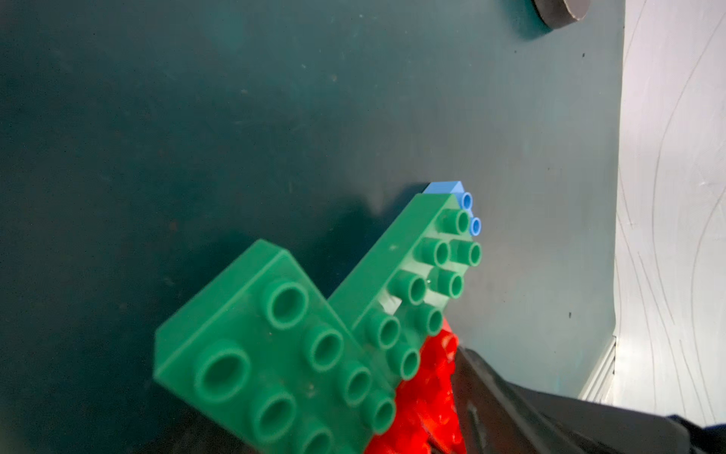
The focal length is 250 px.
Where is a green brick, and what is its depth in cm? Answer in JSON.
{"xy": [414, 265], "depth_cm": 9.1}
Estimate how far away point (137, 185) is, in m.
0.070
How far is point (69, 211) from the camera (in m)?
0.063
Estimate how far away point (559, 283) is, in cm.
28.3
